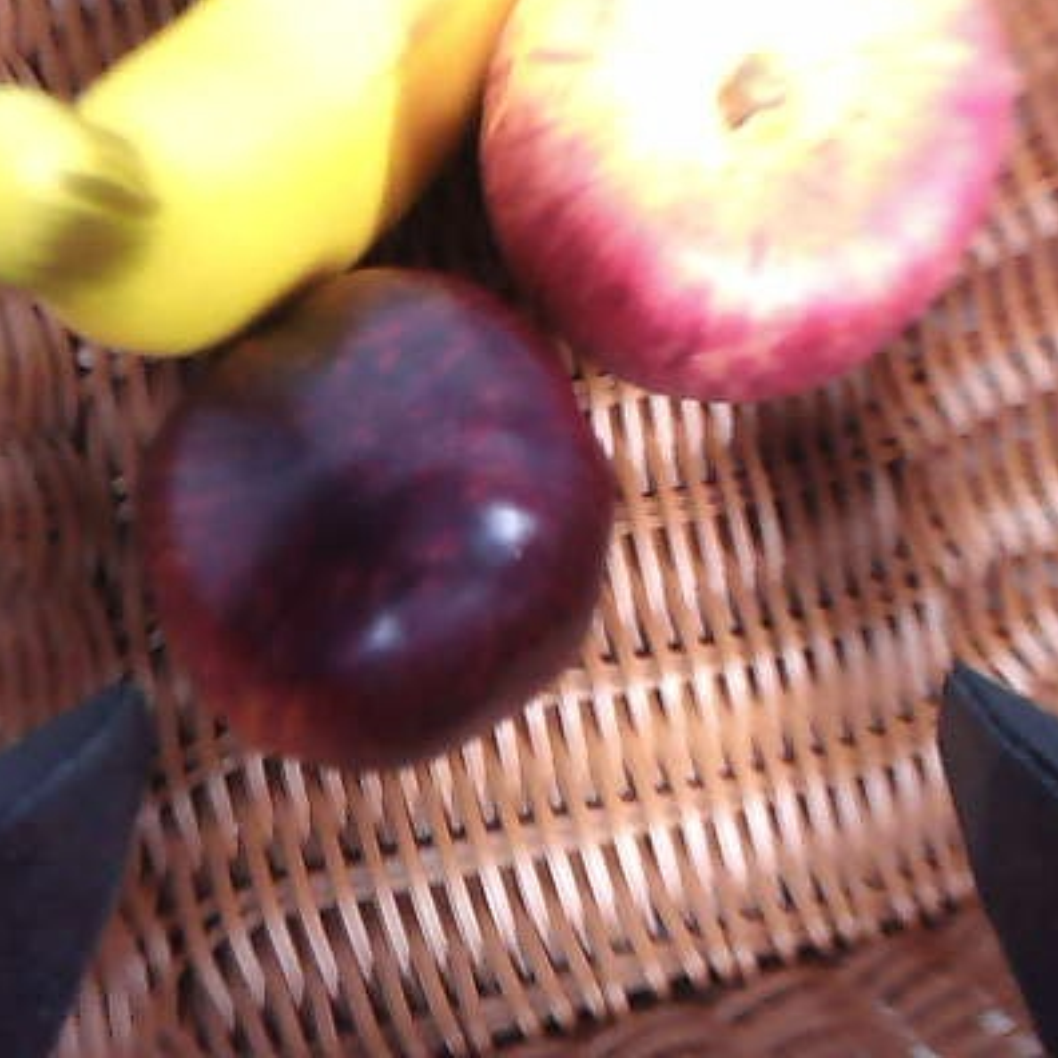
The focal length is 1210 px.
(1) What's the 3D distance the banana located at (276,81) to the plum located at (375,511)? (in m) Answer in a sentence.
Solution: In the real scene, the banana located at (276,81) and the plum located at (375,511) are separated by 0.056 meters, point to point.
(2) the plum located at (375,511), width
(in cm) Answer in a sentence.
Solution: In reality, the plum located at (375,511) is 5.6 centimeters wide.
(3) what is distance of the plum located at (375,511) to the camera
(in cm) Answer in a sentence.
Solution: The plum located at (375,511) sits 13.2 centimeters from the camera.
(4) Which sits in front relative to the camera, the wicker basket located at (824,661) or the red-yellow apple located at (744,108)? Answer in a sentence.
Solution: From the camera's viewpoint, the closer of the wicker basket located at (824,661) and the red-yellow apple located at (744,108) is the red-yellow apple.
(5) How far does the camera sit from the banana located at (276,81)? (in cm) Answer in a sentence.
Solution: From the viewpoint of this photo, the banana located at (276,81) is 14.9 centimeters away.
